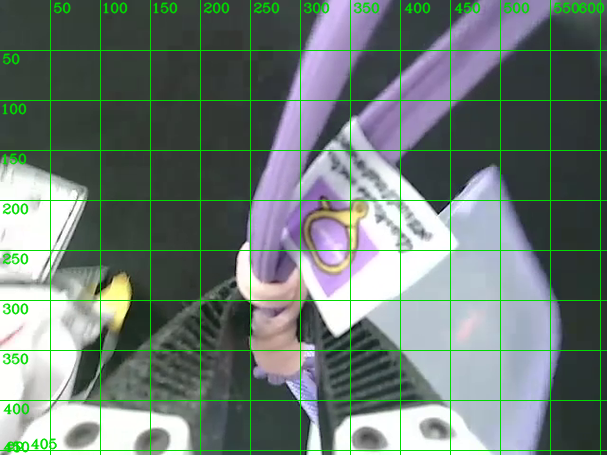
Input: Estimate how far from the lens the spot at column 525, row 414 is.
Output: 30.2 centimeters.
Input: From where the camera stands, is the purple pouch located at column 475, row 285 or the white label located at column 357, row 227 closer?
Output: The white label.
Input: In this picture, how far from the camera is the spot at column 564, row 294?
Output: 32.3 centimeters.
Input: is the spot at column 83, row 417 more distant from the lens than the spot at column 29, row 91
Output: No.
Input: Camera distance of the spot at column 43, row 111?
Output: 36.7 centimeters.
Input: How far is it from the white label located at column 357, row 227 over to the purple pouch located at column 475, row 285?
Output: 27.3 centimeters.
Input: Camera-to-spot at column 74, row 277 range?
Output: 32.2 centimeters.
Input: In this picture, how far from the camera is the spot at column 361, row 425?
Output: 7.6 centimeters.
